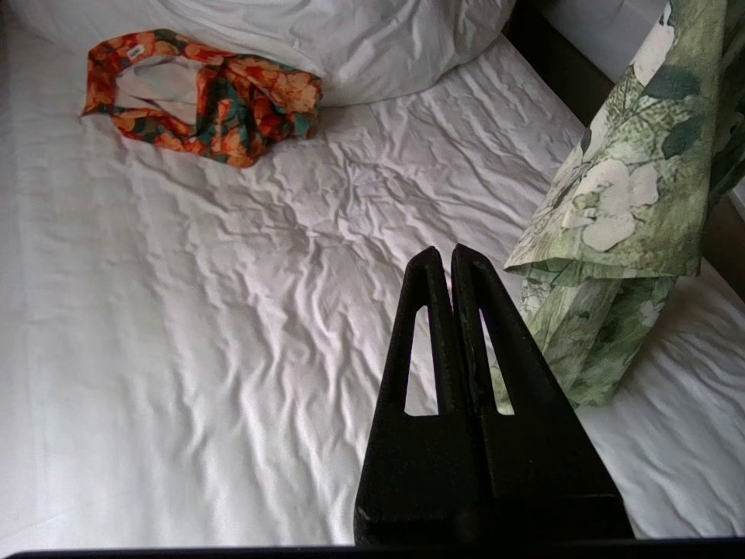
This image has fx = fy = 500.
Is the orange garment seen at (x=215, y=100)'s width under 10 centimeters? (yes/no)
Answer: no
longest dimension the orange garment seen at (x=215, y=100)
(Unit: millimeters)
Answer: 459 millimeters
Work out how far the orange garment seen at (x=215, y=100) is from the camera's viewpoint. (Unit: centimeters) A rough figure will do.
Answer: 91 centimeters
